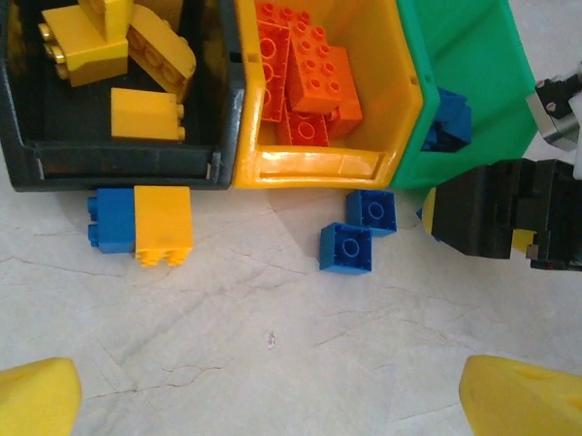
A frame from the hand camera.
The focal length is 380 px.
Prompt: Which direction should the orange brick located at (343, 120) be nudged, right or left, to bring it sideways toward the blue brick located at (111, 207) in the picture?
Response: Left.

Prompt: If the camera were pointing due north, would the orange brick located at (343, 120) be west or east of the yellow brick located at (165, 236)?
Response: East.

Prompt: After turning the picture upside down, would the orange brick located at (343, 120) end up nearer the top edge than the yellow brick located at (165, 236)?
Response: No.

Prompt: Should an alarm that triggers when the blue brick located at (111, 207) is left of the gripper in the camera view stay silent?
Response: No.

